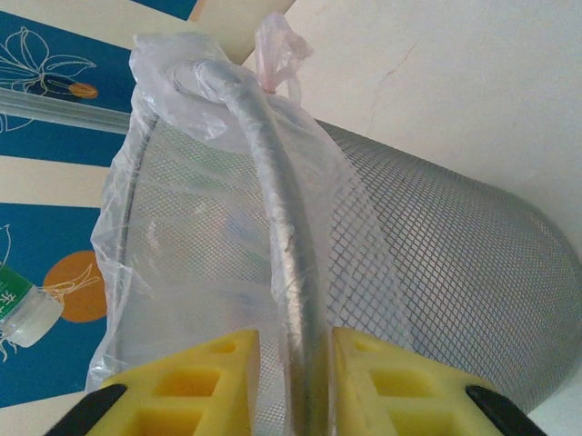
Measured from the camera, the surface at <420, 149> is 38.2 cm away.
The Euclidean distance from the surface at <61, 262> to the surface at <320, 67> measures 69.8 cm.
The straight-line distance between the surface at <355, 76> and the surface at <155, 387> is 47.1 cm.
